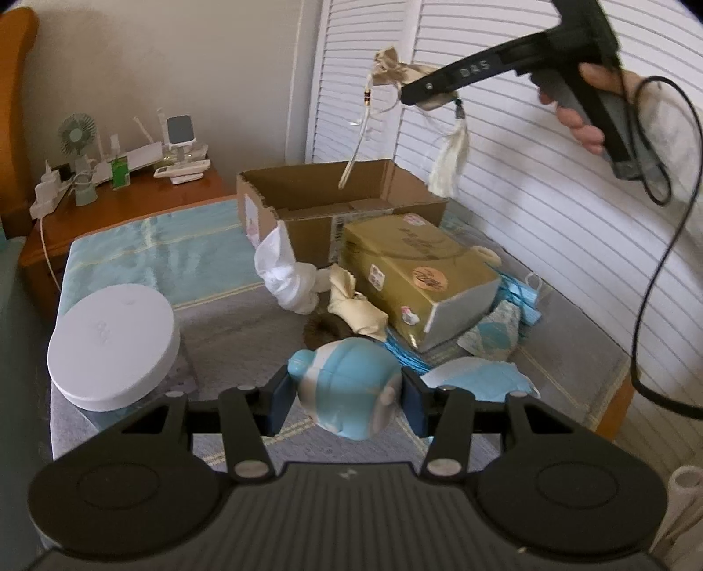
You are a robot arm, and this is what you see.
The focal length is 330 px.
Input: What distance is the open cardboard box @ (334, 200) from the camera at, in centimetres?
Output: Depth: 45.0 centimetres.
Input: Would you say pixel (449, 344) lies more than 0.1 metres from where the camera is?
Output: Yes.
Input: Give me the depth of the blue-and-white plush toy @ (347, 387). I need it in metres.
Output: It's about 0.120 metres away.
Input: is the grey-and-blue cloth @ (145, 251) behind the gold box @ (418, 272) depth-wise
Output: Yes.
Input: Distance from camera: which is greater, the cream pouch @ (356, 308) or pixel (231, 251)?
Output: Pixel (231, 251) is the more distant one.
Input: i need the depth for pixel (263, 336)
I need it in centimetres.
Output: Roughly 26.7 centimetres.
